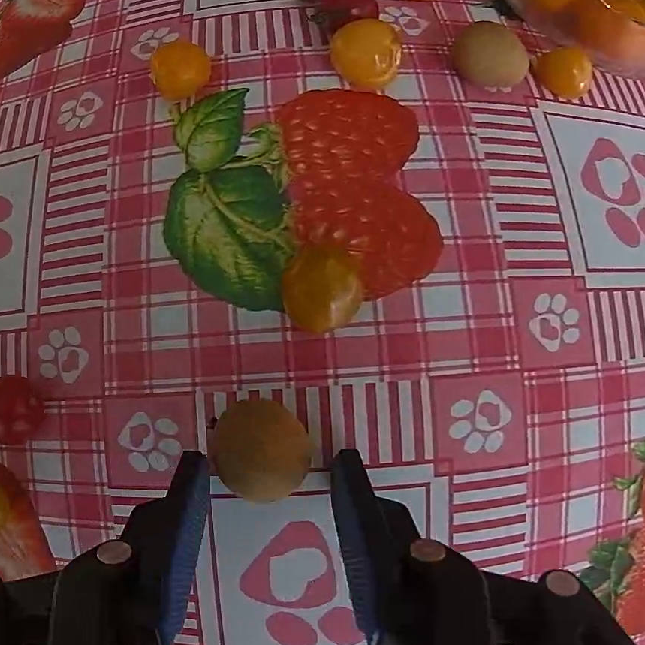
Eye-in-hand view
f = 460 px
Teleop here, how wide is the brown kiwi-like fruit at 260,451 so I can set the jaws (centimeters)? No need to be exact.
3 centimeters
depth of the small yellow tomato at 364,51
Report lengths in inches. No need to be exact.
5 inches
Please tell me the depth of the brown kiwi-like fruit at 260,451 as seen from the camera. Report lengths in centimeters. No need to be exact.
12 centimeters
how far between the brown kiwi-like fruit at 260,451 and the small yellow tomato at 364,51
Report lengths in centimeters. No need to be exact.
12 centimeters
